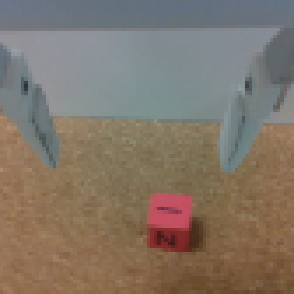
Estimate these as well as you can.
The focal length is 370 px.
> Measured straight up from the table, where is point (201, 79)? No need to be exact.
5cm
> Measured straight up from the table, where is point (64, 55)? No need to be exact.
8cm
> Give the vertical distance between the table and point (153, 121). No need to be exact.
0cm
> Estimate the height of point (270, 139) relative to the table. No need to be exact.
0cm
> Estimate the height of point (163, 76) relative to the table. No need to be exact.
6cm
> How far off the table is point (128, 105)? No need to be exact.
2cm
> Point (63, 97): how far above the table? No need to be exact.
3cm
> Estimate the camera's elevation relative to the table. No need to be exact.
30cm
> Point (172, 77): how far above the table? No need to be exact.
6cm
